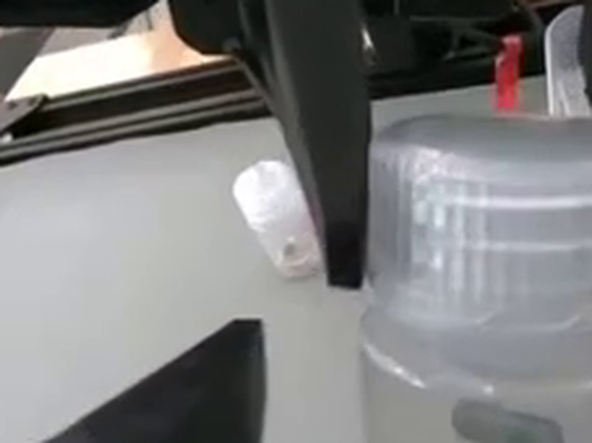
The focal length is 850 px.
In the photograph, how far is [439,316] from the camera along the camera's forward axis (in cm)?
8.7

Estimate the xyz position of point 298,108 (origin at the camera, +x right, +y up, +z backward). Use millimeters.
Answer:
(1, 14, -103)

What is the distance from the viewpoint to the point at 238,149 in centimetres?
58.0

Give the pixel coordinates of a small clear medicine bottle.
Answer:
(512, 436)

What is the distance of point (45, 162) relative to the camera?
0.66m

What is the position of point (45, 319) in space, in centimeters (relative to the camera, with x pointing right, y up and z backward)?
(-15.1, -5.9, -53.1)

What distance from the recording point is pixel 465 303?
8.6cm

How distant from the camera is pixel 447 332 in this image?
0.285ft

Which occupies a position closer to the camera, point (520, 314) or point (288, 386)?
point (520, 314)

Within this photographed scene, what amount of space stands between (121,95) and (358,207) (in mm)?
600

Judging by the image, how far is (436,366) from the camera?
0.09 metres

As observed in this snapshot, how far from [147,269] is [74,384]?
0.08 metres

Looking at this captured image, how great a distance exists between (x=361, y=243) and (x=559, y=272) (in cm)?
2.4

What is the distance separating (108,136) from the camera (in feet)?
2.12

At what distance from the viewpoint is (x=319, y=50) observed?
0.10 metres

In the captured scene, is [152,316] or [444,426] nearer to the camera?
[444,426]

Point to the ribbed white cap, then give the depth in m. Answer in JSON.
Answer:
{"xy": [520, 201], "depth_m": 0.083}

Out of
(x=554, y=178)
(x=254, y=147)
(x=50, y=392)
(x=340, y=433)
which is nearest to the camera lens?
(x=554, y=178)

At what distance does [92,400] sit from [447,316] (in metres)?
0.41
